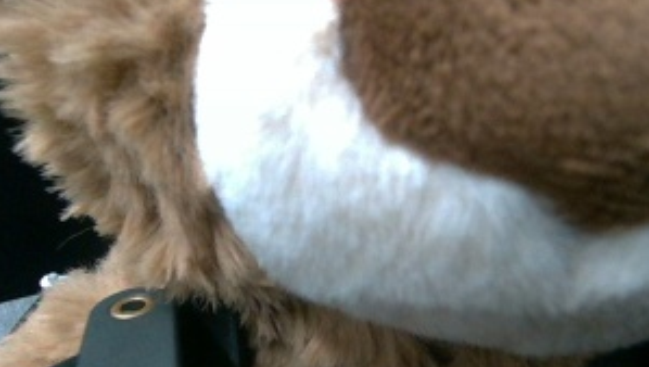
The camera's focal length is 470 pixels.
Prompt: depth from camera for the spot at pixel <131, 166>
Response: About 2.6 inches from the camera.

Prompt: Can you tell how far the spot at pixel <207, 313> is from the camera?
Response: 2.9 inches from the camera.

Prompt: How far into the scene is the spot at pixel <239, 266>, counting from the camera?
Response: The depth is 2.6 inches.

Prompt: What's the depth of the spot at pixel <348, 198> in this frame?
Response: About 2.1 inches.

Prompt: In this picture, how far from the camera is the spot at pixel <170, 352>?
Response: The camera is 2.5 inches from the spot at pixel <170, 352>.

